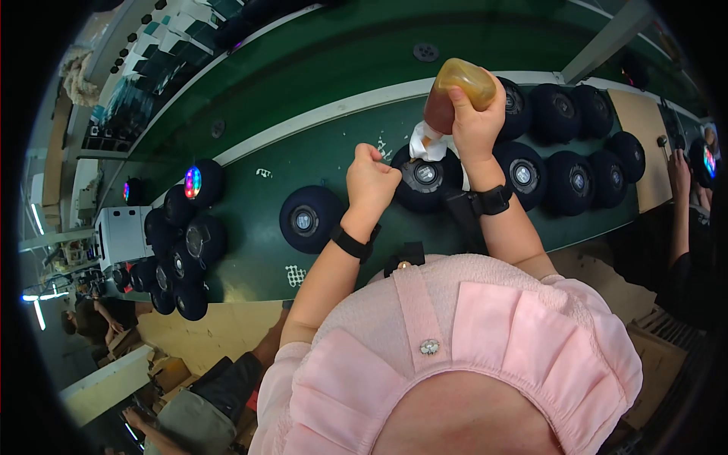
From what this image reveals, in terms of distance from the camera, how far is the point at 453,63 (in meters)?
0.197

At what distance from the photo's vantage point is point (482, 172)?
271 millimetres

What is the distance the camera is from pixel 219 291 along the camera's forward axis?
603mm

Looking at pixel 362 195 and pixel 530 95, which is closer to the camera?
pixel 362 195

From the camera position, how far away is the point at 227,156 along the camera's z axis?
1.751ft

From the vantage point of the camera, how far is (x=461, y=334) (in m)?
0.169

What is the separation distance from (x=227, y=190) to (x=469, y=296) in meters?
0.635

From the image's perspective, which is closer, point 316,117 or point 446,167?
point 446,167

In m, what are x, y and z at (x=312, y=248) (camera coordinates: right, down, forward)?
(-0.119, 0.034, 0.433)

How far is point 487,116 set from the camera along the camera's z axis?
9.00 inches

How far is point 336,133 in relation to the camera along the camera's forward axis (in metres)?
0.482

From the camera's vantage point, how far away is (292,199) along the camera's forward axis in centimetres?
42.4

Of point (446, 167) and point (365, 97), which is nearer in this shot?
point (446, 167)

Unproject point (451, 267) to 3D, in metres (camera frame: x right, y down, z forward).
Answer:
(0.077, 0.038, 0.223)

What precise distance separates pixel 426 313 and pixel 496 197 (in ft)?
0.614

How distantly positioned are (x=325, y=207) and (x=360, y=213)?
0.442 feet

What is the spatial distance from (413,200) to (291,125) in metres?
0.346

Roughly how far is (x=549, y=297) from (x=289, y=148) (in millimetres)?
562

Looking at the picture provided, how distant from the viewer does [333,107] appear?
475 millimetres

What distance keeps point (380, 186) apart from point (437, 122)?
0.380 ft

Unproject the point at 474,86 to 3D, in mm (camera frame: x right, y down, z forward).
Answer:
(108, -156, 200)
